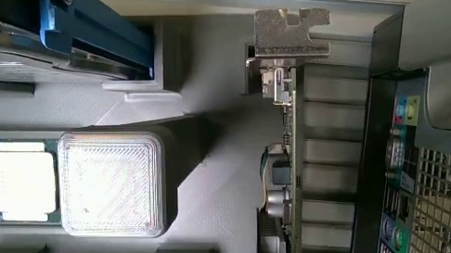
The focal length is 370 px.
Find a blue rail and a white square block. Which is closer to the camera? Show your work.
Blue rail: at (89, 9), depth ≈ 11.6 cm
White square block: at (114, 183), depth ≈ 9.1 cm
Comparison: 9.1 < 11.6
Closer to the camera: white square block
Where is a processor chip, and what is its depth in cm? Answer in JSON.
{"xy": [19, 185], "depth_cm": 22.5}
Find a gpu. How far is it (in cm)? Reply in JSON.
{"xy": [289, 181], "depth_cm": 13.2}
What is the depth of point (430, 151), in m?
0.168
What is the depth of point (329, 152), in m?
0.235
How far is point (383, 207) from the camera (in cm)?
22.0
